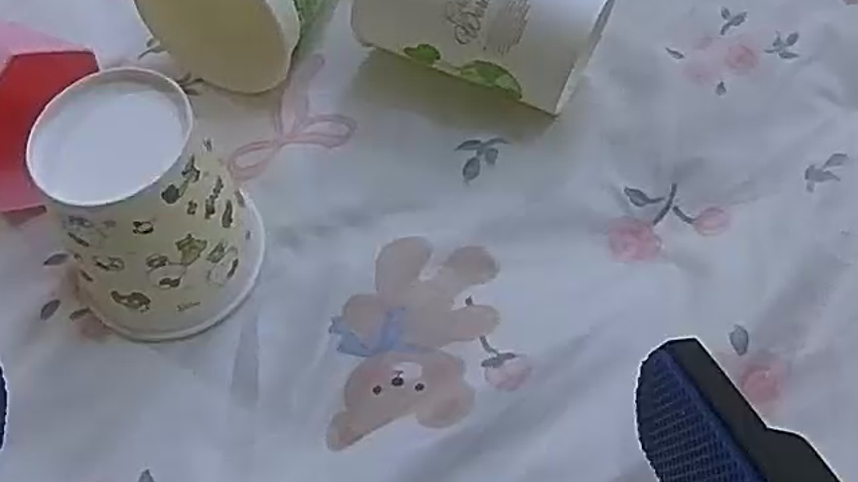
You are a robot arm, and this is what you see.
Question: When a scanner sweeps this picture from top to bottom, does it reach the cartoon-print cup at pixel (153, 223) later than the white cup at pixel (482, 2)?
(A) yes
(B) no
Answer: A

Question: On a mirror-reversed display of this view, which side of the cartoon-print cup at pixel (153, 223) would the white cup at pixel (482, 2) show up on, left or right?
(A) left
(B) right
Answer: A

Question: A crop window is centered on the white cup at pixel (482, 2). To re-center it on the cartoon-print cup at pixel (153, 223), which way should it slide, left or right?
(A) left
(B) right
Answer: A

